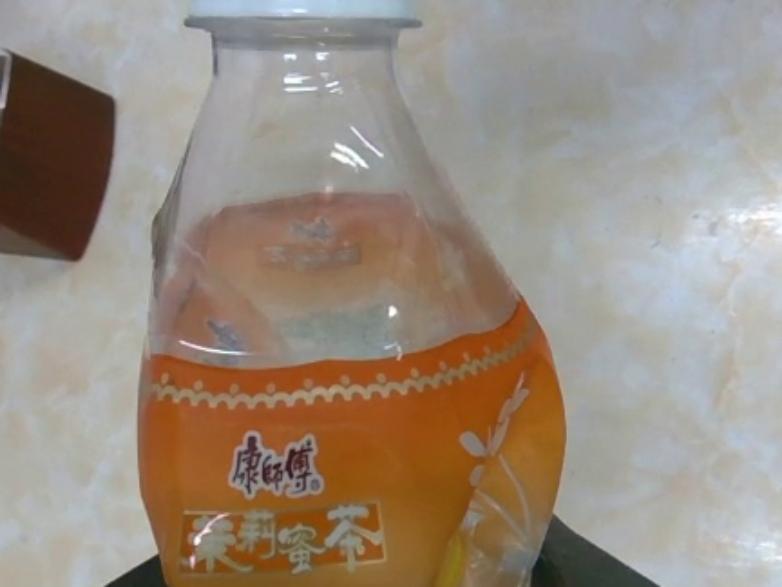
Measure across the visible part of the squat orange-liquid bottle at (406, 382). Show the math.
Real size ≈ 5.3 cm
Opposite edges: (140, 382), (556, 382)
Size in pixels = 556 - 140 = 416 px
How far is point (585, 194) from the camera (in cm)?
32.6
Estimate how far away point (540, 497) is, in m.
0.10
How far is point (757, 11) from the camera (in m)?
0.31
